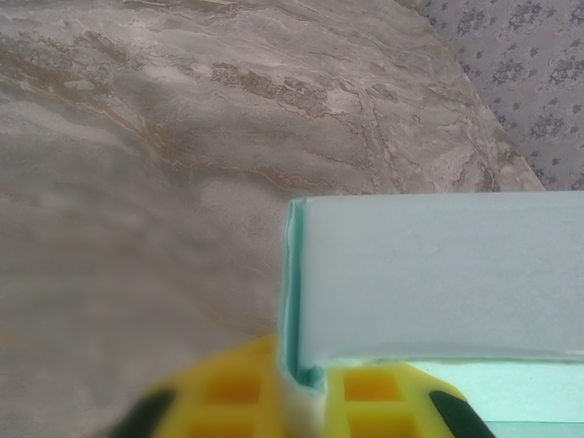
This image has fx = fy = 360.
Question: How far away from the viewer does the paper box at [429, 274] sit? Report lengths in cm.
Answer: That's 6.4cm.

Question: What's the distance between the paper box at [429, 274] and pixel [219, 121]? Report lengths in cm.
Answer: About 23.9cm, straight-line.

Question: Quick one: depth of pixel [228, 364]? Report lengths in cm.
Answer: The camera is 7.2cm from pixel [228, 364].

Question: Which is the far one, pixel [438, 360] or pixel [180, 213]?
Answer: Pixel [180, 213] is the farther one.

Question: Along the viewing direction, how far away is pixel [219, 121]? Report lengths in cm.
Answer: 27.2cm.

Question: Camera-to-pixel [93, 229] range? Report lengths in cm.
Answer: Close to 19.2cm.

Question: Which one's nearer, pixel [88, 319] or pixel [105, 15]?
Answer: Going with pixel [88, 319].

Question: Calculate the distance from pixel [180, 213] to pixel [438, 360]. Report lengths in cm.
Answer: 19.3cm or so.

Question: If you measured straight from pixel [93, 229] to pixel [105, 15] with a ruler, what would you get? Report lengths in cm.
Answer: Just about 17.1cm.

